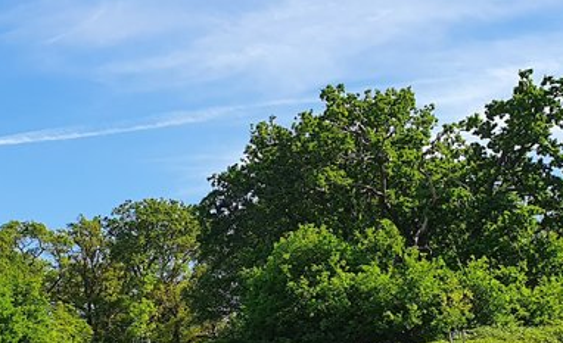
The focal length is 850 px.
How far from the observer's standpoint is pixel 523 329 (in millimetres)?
38325

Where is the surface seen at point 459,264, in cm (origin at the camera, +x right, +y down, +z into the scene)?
(961, 503, 4577)

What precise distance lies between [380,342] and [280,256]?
7.06m

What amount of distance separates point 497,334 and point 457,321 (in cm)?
255

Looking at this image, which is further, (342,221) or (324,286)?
(342,221)

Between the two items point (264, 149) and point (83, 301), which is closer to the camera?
point (264, 149)

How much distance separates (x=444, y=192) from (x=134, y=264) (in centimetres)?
3318

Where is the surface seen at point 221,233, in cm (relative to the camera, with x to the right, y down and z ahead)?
(-400, 417, 5756)

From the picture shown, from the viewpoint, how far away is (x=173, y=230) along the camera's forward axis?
73933mm

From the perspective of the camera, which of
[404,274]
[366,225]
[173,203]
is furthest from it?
[173,203]

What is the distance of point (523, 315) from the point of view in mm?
41110

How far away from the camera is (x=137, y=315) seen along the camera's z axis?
197ft

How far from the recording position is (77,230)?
75.5 metres

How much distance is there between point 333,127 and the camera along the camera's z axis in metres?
50.2

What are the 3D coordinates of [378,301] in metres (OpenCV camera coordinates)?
(4.59, 6.17, 40.33)

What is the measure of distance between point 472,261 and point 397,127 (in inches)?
409

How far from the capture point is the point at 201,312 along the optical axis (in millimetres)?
59771

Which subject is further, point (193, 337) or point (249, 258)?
point (193, 337)

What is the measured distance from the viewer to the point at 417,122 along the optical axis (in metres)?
52.4

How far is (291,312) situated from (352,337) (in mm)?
3525

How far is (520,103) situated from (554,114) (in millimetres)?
2011

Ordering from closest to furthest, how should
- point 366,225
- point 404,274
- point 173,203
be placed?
1. point 404,274
2. point 366,225
3. point 173,203

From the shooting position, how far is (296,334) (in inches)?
1694
